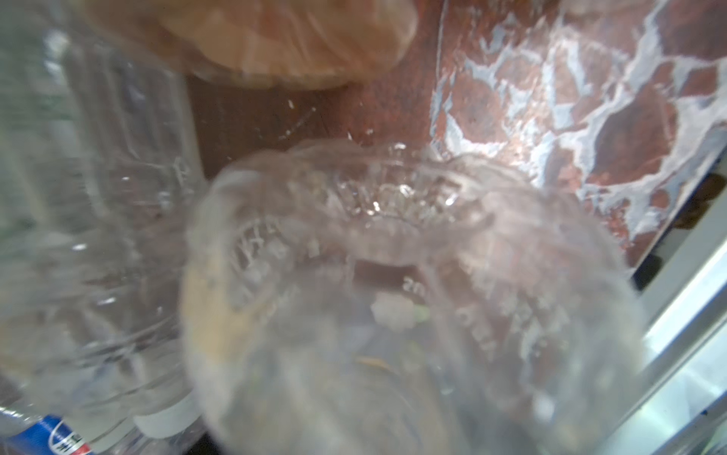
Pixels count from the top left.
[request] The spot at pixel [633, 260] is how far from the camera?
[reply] Maybe 8.9 cm.
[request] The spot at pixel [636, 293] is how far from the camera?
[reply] Maybe 10.1 cm.
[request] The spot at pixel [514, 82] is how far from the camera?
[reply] Maybe 7.6 cm.
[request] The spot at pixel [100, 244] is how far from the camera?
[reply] Maybe 6.0 cm.
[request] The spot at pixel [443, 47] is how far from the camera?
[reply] Maybe 7.6 cm.
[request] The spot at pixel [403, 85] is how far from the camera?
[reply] Maybe 8.1 cm.
